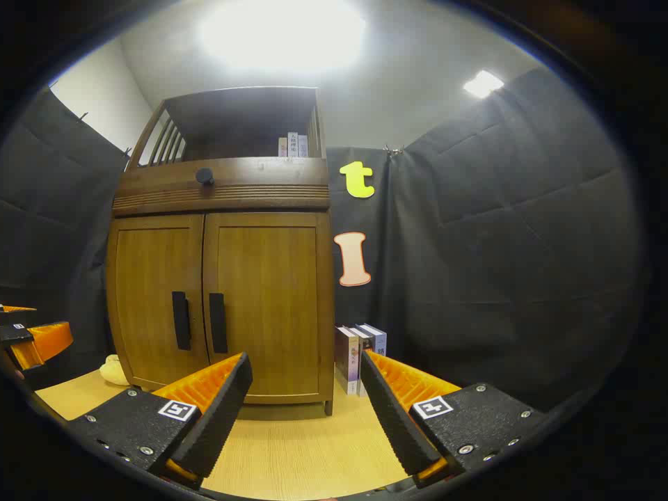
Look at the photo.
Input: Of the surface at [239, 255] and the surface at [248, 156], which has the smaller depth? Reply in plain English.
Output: The surface at [239, 255] is nearer the lens.
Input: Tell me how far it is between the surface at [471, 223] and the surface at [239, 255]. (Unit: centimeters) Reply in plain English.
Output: It's about 81.7 cm.
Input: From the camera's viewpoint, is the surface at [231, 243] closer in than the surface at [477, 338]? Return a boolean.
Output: true
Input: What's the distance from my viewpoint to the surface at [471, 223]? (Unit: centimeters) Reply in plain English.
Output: About 75.8 cm from the camera.
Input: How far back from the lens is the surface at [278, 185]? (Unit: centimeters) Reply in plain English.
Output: It's about 47.9 cm away.
